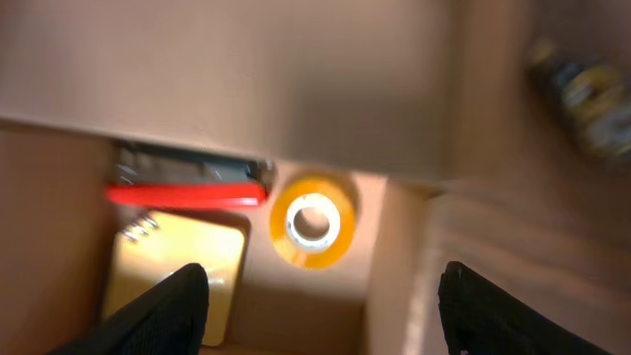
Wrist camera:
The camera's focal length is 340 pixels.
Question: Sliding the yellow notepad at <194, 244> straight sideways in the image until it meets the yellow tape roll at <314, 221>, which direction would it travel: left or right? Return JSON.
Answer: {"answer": "right"}

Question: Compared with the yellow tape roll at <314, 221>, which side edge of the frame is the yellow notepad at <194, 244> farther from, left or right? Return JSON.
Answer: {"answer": "right"}

